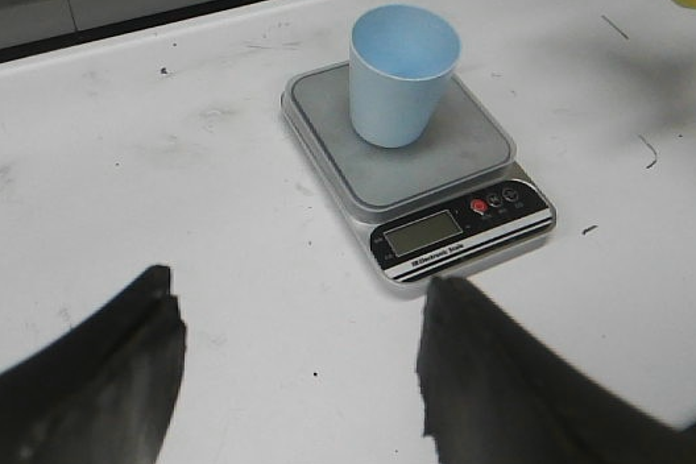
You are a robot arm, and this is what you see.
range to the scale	18.6 inches
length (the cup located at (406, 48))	3.9 inches
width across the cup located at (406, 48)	2.6 inches
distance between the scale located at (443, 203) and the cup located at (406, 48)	4.6 inches
